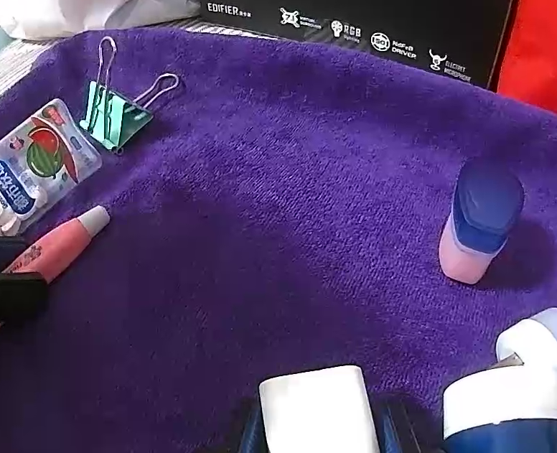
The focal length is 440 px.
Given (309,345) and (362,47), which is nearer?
(309,345)

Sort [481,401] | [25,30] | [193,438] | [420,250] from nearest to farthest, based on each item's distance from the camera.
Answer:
[481,401] < [193,438] < [420,250] < [25,30]

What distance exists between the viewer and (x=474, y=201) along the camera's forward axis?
4.89 inches

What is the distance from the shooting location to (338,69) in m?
0.188

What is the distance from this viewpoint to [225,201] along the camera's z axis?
17.6cm

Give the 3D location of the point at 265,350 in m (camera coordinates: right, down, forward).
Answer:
(-0.004, 0.038, 0.133)

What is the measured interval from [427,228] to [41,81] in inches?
8.70

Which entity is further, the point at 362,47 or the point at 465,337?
the point at 362,47

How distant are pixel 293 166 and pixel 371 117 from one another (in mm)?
42

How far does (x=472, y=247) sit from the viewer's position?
4.88 inches

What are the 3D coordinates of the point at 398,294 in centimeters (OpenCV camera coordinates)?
(4.0, 2.2, 14.2)

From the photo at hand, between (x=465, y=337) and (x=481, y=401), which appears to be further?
(x=465, y=337)

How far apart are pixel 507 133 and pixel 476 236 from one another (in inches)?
2.70

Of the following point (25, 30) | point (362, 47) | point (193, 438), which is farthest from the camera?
point (25, 30)

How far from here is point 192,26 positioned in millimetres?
309

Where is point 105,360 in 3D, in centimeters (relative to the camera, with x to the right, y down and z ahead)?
(-5.9, 4.3, 13.6)

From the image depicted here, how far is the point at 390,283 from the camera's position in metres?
0.146

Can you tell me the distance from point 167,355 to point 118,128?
4.60 inches

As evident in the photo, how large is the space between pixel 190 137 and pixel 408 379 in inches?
5.75

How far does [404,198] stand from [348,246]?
0.033 meters

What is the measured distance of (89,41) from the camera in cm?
23.7

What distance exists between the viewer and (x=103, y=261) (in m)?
0.163

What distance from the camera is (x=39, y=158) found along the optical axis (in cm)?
17.0
